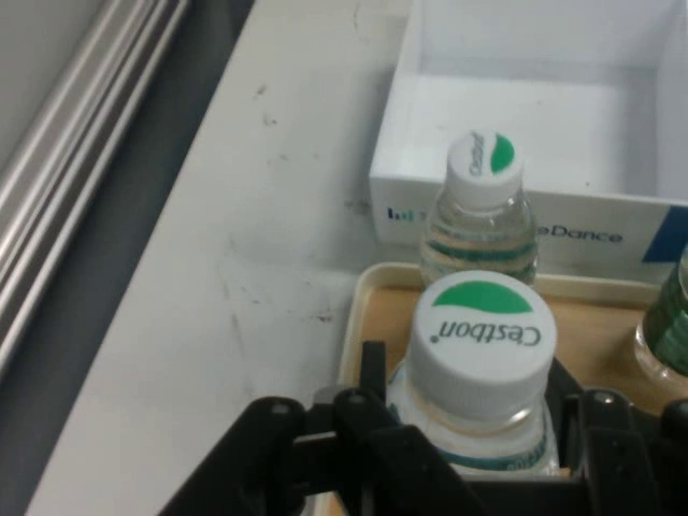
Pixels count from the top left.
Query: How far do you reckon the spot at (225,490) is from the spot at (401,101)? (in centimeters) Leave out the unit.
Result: 40.9
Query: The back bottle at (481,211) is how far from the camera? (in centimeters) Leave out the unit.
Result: 28.2
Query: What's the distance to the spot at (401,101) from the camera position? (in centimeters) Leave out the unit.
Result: 48.0
